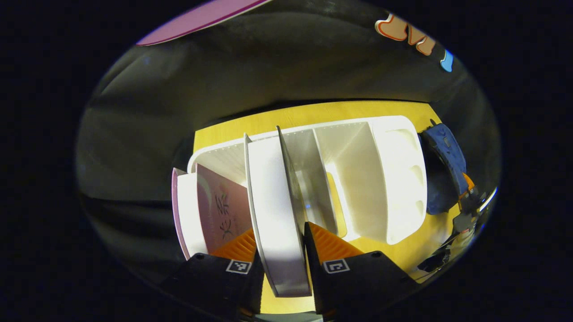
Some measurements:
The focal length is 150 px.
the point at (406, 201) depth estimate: 6.7 in
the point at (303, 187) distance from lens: 13.2 in
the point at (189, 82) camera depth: 6.6 in
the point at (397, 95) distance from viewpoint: 15.0 in
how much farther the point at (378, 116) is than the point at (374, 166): 8.7 in
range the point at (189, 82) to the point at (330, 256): 12.7 in
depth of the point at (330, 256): 2.8 in
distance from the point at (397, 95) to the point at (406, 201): 19.5 in
